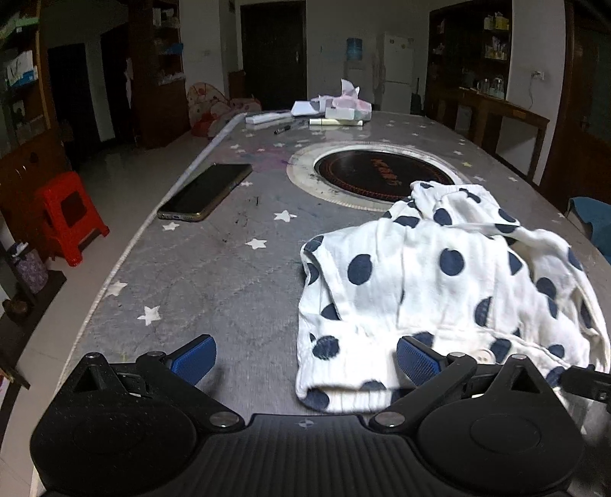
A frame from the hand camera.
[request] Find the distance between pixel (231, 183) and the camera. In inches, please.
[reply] 14.9in
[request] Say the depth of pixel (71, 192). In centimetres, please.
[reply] 120.8cm
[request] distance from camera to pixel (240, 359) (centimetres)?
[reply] 18.4cm
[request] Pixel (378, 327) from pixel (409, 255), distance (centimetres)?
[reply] 5.0cm
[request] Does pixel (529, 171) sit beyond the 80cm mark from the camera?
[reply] yes
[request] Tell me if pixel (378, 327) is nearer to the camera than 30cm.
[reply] yes
